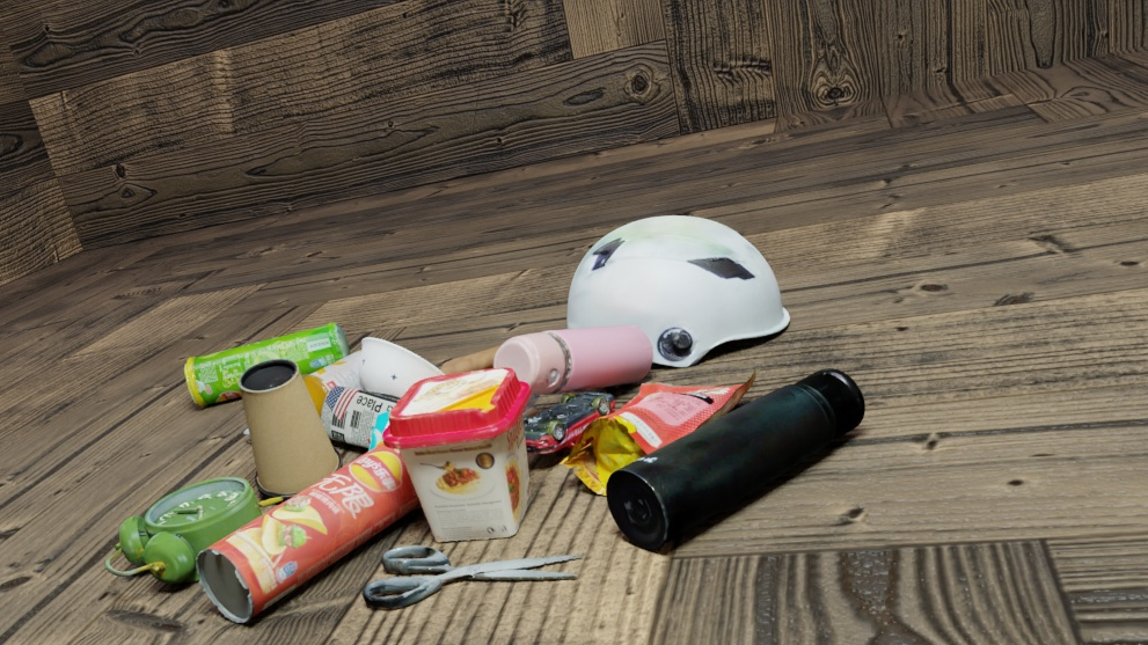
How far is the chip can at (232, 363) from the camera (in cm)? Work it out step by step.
Edges: (185, 384), (348, 345)
Real size across the line of sight ≈ 23.1 cm
Apparent size = √((348 − 185)² + (384 − 345)²) = 168 px
Focal length ≈ 1060 px
Distance = focal length × real size ÷ apparent size = 1060 × 23.1 ÷ 168 = 145.8 cm
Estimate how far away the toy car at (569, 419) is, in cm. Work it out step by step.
Edges: (526, 444), (614, 397)
Real size across the line of sight ≈ 9.7 cm
Apparent size = √((614 − 526)² + (444 − 397)²) = 100 px
Distance = focal length × real size ÷ apparent size = 1060 × 9.7 ÷ 100 = 102.8 cm
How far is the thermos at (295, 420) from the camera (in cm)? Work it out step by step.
Edges: (252, 365), (307, 487)
Real size across the line of sight ≈ 13.6 cm
Apparent size = √((307 − 252)² + (487 − 365)²) = 134 px
Distance = focal length × real size ÷ apparent size = 1060 × 13.6 ÷ 134 = 107.6 cm
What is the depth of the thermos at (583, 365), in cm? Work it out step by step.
Edges: (493, 366), (653, 350)
Real size across the line of sight ≈ 16.7 cm
Apparent size = √((653 − 493)² + (366 − 350)²) = 161 px
Distance = focal length × real size ÷ apparent size = 1060 × 16.7 ÷ 161 = 110.0 cm
